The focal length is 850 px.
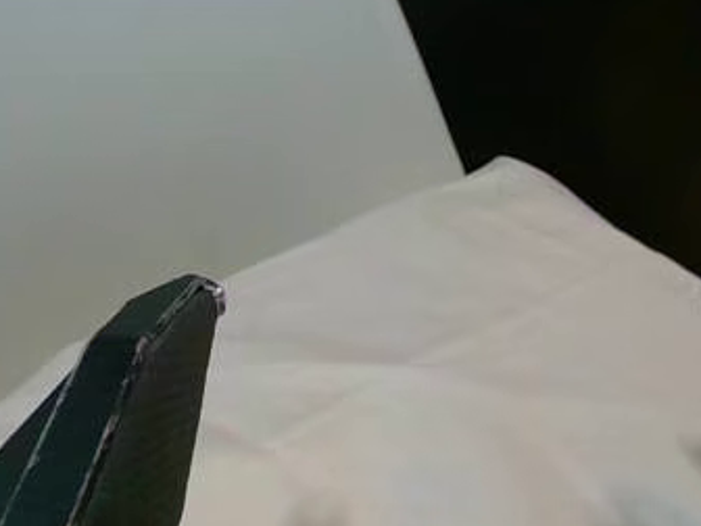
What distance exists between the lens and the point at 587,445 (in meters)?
0.253

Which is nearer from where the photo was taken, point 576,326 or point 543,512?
point 543,512

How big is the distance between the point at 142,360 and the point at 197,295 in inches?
0.77

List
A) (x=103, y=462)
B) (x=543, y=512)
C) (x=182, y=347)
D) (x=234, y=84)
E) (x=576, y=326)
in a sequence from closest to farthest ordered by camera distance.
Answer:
(x=103, y=462) → (x=182, y=347) → (x=543, y=512) → (x=576, y=326) → (x=234, y=84)

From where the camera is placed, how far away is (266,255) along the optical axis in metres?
0.400

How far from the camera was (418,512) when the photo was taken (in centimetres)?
23.6

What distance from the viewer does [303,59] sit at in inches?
15.59

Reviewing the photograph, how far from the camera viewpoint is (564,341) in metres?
0.292

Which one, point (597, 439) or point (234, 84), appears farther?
point (234, 84)

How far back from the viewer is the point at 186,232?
38.8 cm

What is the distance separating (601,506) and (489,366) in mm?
61

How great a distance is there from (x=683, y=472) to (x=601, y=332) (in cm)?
6.5

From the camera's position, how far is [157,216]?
0.382m

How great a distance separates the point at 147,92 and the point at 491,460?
0.735 feet

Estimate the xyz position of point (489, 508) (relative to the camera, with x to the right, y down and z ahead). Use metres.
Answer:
(0.039, 0.068, 0.237)

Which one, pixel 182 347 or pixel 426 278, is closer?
pixel 182 347

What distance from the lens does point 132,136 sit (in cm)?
37.5

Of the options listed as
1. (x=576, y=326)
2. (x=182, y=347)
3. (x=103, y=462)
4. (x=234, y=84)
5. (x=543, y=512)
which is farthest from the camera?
(x=234, y=84)

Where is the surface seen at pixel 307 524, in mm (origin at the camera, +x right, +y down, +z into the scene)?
(-11, 70, 236)

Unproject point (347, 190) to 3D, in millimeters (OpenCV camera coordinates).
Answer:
(-1, -35, 411)

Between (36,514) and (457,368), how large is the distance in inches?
8.55

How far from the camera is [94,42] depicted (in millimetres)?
365

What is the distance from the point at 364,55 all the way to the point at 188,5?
85mm
